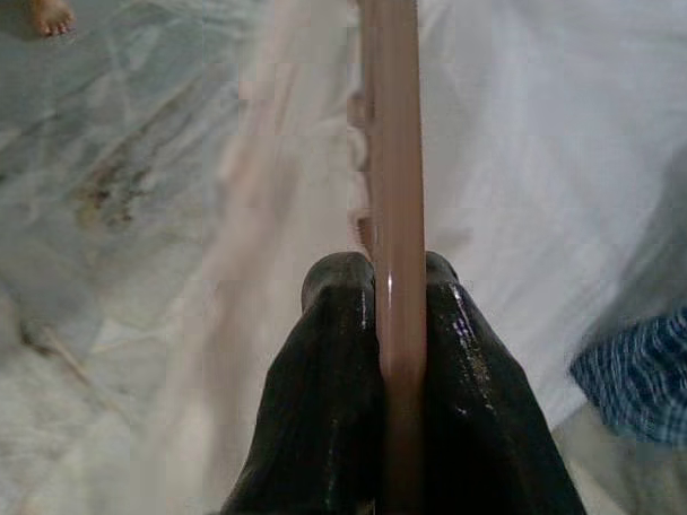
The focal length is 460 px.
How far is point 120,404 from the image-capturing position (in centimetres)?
73.9

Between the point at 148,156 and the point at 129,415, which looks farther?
the point at 148,156

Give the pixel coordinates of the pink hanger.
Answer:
(393, 162)

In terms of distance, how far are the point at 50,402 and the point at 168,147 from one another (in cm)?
55.5

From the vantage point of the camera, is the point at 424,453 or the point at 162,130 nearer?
the point at 424,453

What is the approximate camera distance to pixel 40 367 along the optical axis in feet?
2.470

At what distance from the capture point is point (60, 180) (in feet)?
3.024

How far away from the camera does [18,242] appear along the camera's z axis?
0.853 meters

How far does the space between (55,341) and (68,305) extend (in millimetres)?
67

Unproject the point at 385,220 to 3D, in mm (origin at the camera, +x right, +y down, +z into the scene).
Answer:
(6, -5, 63)

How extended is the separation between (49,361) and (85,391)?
0.083 m

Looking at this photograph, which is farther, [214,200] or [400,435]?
[214,200]

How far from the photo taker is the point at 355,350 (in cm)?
6.2

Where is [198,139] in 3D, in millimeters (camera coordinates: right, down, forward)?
(-327, -265, 1038)

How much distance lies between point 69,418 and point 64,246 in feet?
1.052

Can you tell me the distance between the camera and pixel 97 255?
86.2 centimetres

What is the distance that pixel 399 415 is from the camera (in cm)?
6.1

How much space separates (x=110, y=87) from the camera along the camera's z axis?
1.073 meters
